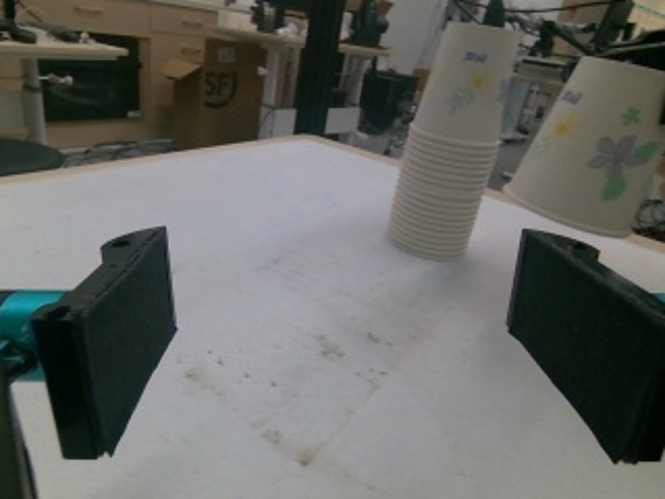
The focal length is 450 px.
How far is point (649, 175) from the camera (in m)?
0.229
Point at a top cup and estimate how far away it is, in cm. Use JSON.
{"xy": [458, 115], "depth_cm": 33.2}
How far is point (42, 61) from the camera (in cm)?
216.2
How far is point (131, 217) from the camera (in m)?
0.372
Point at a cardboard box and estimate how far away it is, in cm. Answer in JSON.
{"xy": [217, 86], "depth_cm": 251.1}
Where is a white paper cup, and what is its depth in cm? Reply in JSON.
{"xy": [584, 175], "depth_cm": 23.1}
